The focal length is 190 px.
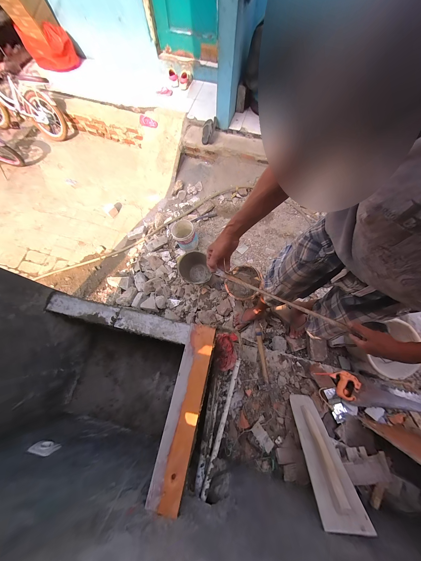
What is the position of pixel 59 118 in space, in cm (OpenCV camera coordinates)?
(-130.8, -140.2, 162.4)

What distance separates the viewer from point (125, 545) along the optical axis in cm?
45.3

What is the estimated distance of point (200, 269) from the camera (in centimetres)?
144.0

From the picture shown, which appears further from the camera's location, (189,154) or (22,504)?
(189,154)

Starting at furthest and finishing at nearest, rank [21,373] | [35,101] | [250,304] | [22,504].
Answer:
[35,101] → [250,304] → [21,373] → [22,504]

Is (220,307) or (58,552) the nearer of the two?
(58,552)

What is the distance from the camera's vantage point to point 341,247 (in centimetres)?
43.8

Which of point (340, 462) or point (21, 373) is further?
point (340, 462)

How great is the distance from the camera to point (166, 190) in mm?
1875

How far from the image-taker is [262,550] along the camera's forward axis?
520mm

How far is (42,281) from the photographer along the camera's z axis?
4.930ft

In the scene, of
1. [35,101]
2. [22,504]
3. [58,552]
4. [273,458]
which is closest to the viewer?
[58,552]

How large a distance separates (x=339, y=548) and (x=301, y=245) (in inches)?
38.02

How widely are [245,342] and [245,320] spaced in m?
0.140

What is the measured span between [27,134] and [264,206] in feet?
7.956

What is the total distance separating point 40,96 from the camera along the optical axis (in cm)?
148.6

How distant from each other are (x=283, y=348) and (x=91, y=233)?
179.1 centimetres

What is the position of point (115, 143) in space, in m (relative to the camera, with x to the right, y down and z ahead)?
(-0.927, -1.341, 1.831)

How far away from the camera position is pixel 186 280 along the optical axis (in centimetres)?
128.5

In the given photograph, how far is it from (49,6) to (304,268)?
2435 millimetres

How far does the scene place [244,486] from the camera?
761 mm

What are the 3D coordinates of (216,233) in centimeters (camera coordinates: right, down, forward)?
(5.0, -38.1, 152.2)

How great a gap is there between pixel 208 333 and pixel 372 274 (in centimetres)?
52.9
